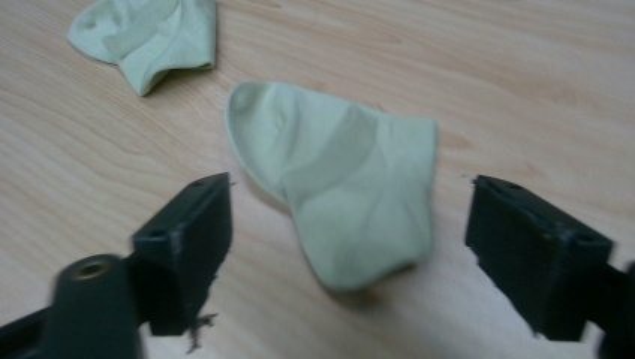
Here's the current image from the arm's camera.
will need to grip the pale green crumpled cotton sock, how wide is it
Options: 16 centimetres | 30 centimetres | 54 centimetres | 9 centimetres
9 centimetres
Where along the depth axis is the pale wood-grain bench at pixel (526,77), counting from the camera?
Options: 40 centimetres | 20 centimetres | 10 centimetres
20 centimetres
Tell me the distance from the viewpoint to the pale green crumpled cotton sock.
Options: 5 centimetres | 9 centimetres | 17 centimetres
17 centimetres
